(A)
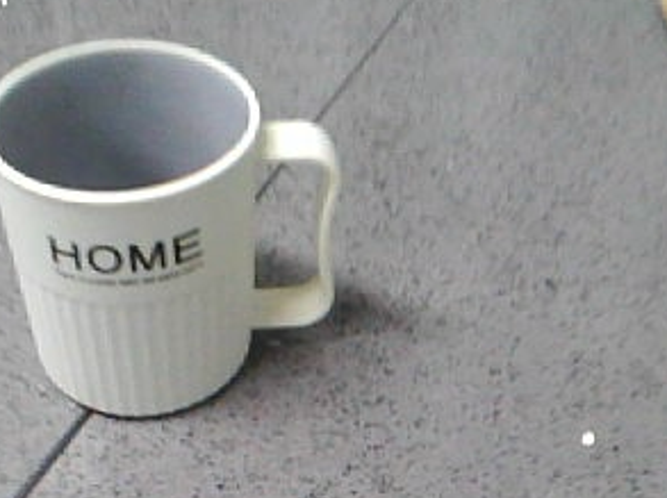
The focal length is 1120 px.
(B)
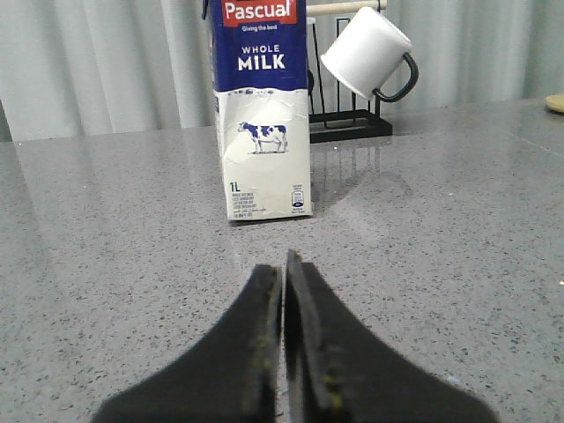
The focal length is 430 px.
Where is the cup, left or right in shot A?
left

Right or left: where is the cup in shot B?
right

